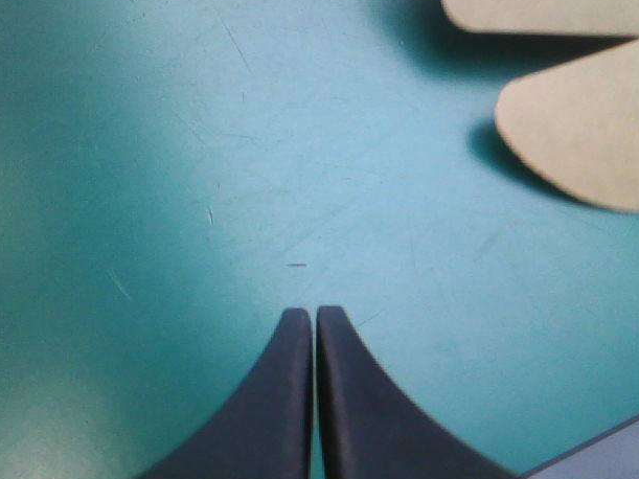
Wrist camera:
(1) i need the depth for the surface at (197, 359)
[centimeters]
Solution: about 24.8 cm
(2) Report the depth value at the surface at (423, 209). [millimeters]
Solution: about 272 mm
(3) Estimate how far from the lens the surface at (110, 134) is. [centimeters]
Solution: about 26.9 cm
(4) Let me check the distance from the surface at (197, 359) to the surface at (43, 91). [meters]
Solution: about 0.165 m
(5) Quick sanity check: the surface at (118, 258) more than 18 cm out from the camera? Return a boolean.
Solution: true
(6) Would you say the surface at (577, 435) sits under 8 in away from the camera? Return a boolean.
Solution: false
